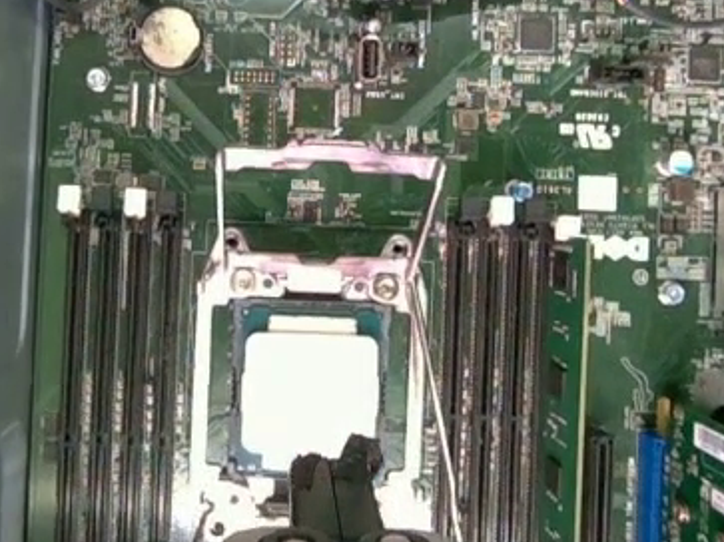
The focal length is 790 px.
Which side should I shove the coin battery near (168, 40) from, left or right, so it slides out of the frame across the closer side edge?
A: right B: left
Answer: A
Name the side of the coin battery near (168, 40) where the cpu is, right or left.
A: right B: left
Answer: A
Picture a shutter sliding up over the image from the bottom. Which gets covered first: the coin battery near (168, 40) or the cpu?
A: the coin battery B: the cpu
Answer: B
If paint floods the photo upward from the bottom, does the coin battery near (168, 40) stay clear of it longer than the cpu?
A: no B: yes
Answer: B
